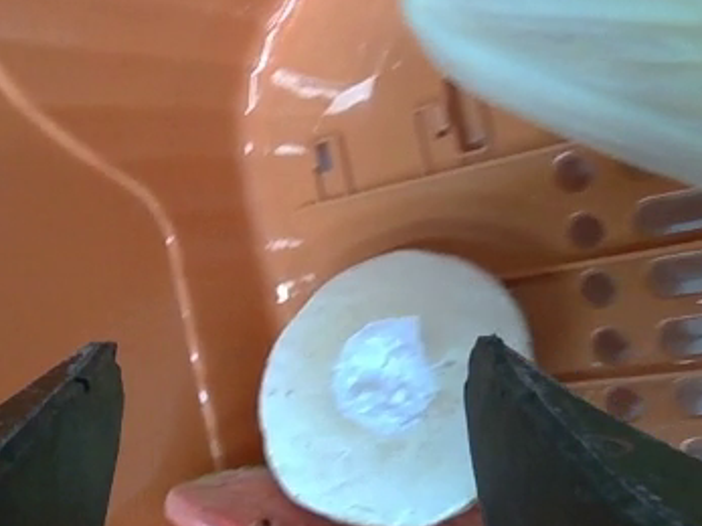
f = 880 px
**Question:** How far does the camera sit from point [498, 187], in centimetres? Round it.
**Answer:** About 25 centimetres.

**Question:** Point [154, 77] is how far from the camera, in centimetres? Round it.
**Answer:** It's about 25 centimetres away.

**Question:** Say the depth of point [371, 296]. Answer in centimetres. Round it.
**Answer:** Its depth is about 24 centimetres.

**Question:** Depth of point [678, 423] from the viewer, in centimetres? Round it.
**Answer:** Maybe 23 centimetres.

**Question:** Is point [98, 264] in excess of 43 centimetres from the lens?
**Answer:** nope

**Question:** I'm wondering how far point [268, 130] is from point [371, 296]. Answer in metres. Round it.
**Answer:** roughly 0.07 metres

